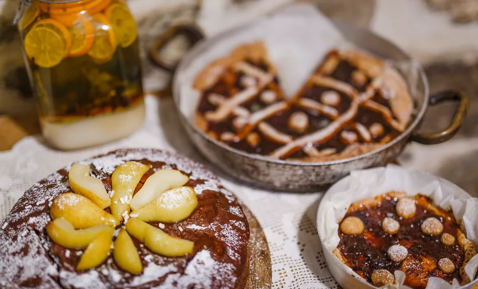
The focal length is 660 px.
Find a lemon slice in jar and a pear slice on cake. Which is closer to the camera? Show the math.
Lemon slice in jar: pixel (47, 43), depth ≈ 78.5 cm
Pear slice on cake: pixel (80, 211), depth ≈ 69.6 cm
Depths: 69.6 < 78.5
Answer: pear slice on cake
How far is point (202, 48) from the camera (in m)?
0.99
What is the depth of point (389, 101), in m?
0.93
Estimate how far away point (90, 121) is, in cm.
85.8
